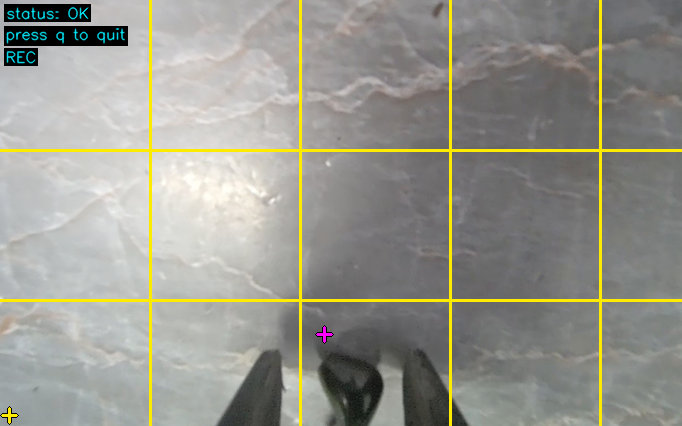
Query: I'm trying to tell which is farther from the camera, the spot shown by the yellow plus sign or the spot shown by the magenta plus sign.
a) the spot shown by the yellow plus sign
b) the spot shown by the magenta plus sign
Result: a) the spot shown by the yellow plus sign
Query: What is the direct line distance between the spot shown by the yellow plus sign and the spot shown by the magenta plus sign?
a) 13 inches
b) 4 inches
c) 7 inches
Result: b) 4 inches
